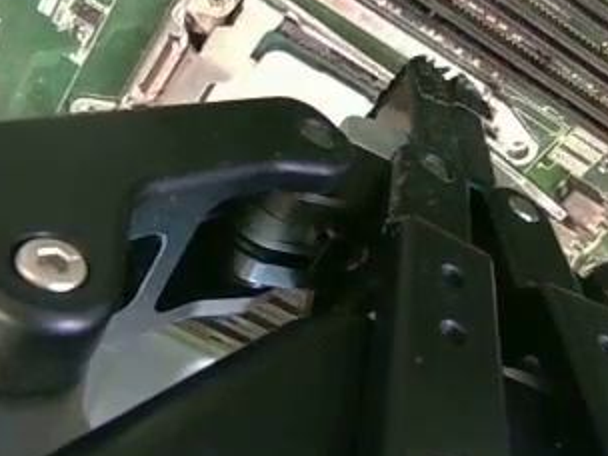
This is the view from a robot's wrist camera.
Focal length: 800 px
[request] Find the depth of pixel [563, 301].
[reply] 9.7 centimeters
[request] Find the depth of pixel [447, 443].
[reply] 6.9 centimeters
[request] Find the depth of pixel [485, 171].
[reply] 13.1 centimeters
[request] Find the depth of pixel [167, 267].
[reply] 9.8 centimeters
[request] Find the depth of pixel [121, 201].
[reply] 8.3 centimeters
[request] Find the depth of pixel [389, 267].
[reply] 9.2 centimeters
